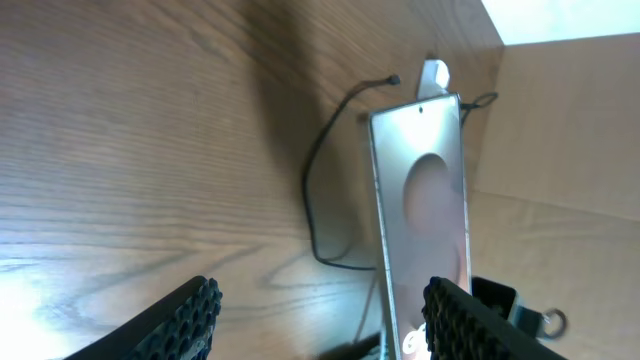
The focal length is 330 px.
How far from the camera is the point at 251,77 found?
31.5 cm

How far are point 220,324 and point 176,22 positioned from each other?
0.964 ft

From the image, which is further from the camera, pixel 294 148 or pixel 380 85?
pixel 380 85

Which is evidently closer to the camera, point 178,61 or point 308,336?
point 178,61

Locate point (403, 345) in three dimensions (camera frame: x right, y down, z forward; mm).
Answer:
(46, 94, 185)

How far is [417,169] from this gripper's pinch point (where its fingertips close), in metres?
0.094

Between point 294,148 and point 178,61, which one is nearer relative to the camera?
point 178,61

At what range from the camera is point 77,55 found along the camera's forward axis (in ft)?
0.700

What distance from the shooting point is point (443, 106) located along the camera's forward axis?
0.168m

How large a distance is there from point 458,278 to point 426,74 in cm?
44.2

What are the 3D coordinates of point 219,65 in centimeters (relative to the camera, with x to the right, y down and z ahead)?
(-9.2, -10.3, 28.9)

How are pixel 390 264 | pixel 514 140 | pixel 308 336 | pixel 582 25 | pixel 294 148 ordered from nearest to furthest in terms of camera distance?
pixel 390 264 → pixel 294 148 → pixel 308 336 → pixel 582 25 → pixel 514 140

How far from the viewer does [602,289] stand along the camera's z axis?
2.345 ft

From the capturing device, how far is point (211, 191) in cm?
30.8

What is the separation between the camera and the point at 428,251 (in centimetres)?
18.2

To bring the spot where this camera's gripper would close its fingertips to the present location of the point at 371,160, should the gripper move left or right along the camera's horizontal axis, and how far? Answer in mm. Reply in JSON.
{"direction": "right", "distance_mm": 23}

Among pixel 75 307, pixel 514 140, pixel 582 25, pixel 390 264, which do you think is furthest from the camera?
pixel 514 140

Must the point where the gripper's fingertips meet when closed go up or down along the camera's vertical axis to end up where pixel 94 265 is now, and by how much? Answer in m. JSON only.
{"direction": "down", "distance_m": 0.031}

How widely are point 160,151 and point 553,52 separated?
0.950 metres

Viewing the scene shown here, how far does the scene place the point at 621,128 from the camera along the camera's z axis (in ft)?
2.349

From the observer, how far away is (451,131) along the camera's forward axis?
17.6 cm

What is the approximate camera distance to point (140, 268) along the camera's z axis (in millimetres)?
272

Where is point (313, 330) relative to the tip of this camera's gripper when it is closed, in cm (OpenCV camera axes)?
(-1.3, 18.6, 38.1)

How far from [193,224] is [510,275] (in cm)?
83.4

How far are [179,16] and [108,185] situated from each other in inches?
5.61

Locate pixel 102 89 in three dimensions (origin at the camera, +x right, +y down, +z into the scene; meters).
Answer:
(-0.156, -0.065, 0.227)

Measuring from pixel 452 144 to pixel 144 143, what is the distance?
0.741ft
